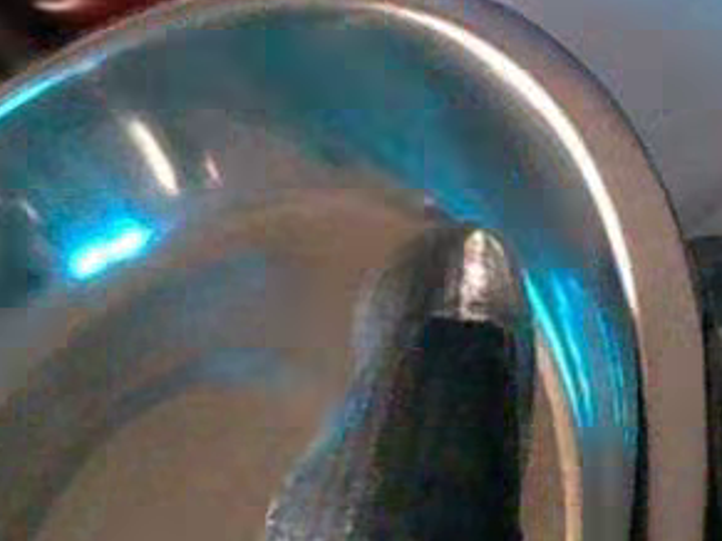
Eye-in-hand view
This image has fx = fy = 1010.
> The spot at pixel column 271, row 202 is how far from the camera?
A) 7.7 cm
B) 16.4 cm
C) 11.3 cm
B)
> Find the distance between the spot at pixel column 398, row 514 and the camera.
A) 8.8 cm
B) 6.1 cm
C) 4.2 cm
B)
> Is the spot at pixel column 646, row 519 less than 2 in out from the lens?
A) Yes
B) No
B)
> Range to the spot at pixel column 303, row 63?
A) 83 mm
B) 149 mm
B)
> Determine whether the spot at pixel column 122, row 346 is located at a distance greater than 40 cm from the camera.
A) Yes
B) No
B)
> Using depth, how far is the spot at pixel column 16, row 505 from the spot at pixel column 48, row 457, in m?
0.008 m
